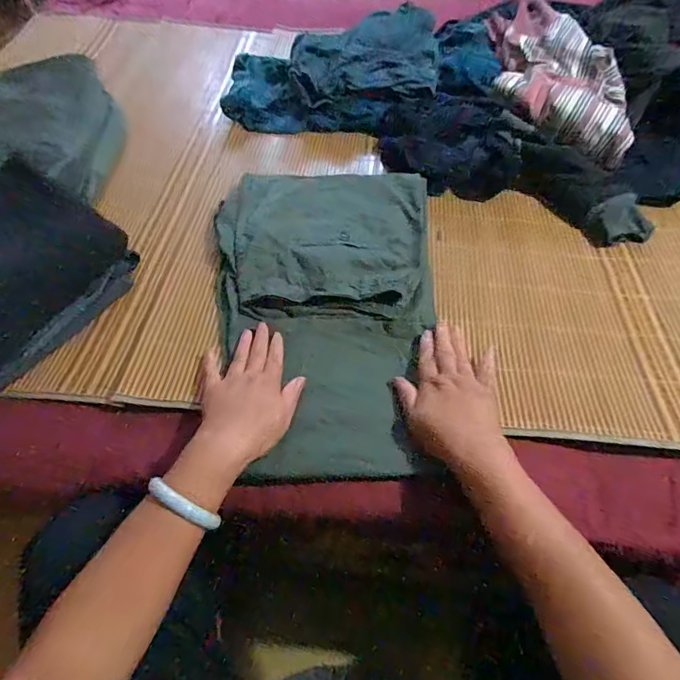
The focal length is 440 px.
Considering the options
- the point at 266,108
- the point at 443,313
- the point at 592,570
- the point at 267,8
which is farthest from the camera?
the point at 267,8

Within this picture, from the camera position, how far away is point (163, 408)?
49.6 centimetres

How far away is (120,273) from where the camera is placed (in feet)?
1.95

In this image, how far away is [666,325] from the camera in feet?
1.89

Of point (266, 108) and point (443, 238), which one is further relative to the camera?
point (266, 108)

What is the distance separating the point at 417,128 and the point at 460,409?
1.731 feet

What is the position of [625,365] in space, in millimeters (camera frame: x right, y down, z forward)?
(345, 30, 549)

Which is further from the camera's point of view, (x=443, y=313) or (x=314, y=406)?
(x=443, y=313)

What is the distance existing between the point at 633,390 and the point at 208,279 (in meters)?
0.56

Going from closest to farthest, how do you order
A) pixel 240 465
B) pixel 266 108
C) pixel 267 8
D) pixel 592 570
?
pixel 592 570, pixel 240 465, pixel 266 108, pixel 267 8

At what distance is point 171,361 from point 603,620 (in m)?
0.49

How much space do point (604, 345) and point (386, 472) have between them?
326mm

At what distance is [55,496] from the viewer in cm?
44.2

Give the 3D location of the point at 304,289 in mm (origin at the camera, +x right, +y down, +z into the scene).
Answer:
(-48, -67, 578)

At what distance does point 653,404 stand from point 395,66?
27.51 inches

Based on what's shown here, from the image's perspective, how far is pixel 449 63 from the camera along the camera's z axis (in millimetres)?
818

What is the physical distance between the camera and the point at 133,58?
0.87 m

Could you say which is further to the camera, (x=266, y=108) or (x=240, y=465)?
(x=266, y=108)

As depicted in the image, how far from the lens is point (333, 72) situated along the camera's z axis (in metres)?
0.80

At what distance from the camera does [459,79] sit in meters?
0.79

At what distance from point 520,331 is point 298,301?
292 mm

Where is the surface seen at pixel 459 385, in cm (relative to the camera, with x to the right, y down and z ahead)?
(13.0, 5.0, 49.3)

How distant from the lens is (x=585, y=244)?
26.51 inches
